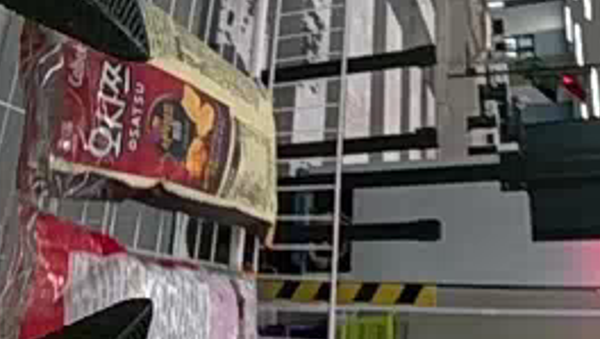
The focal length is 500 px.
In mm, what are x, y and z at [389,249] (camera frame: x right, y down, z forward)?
(398, 350, 2138)

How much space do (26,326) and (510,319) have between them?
1.92 meters

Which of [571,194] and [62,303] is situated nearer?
[62,303]

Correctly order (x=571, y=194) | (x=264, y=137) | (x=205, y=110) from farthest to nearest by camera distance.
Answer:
(x=571, y=194), (x=264, y=137), (x=205, y=110)

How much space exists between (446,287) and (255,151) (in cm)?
180.8

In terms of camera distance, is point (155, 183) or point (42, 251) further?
point (155, 183)

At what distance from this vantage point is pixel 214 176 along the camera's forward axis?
0.35 m

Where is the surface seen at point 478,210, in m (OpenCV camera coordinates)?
(0.752, 0.172, 2.012)

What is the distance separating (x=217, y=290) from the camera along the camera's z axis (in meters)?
0.35

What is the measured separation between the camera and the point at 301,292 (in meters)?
2.18

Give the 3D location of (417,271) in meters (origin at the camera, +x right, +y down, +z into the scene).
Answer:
(0.502, 0.436, 2.061)

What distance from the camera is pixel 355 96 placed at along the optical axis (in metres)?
3.67

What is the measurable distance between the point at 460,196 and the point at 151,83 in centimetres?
193.0

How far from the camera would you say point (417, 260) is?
2.07 m

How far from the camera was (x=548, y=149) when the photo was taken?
127.3 cm

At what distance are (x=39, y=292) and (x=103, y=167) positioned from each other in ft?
0.22

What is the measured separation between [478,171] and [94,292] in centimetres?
117.8

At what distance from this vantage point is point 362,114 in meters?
3.81

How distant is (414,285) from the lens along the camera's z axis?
6.721 ft

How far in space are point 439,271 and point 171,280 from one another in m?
1.87

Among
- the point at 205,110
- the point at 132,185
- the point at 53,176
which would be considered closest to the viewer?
the point at 53,176

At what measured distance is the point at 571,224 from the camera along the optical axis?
4.080ft

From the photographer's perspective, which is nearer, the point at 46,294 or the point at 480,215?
the point at 46,294
